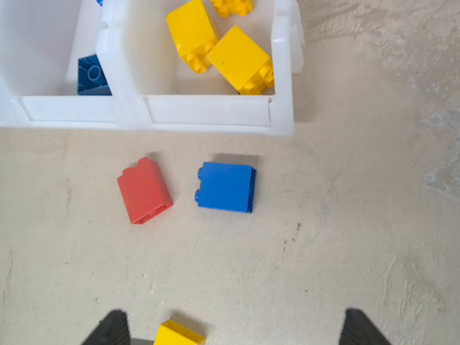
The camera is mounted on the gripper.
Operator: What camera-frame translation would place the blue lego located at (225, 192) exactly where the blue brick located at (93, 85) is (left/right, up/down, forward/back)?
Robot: left by 11.8cm; up by 8.1cm; forward by 5.5cm
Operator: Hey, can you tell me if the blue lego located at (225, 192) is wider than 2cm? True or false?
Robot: true
